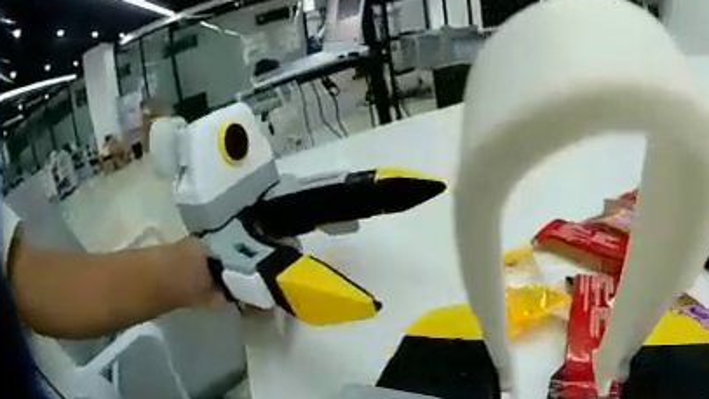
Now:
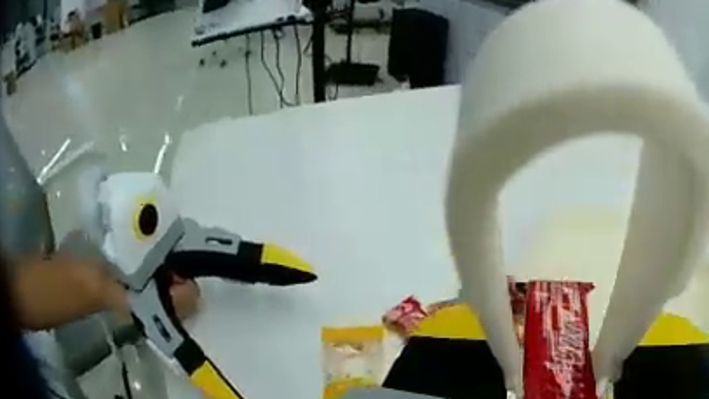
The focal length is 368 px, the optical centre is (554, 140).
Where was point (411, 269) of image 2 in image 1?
[547, 206]
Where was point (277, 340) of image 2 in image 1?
[405, 298]
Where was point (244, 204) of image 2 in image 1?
hidden
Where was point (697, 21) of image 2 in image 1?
out of view
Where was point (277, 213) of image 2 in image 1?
hidden
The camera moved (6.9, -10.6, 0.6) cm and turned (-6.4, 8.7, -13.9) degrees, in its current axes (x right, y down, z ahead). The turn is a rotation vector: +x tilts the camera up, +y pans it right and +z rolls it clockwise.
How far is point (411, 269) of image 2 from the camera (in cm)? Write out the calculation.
Match in image 1: (547, 206)
Lens distortion: too large to triangulate
Depth by eye ≈ 30.8 cm
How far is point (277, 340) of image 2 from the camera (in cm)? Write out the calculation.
Match in image 1: (405, 298)
Lens distortion: too large to triangulate
Depth by eye ≈ 19.5 cm
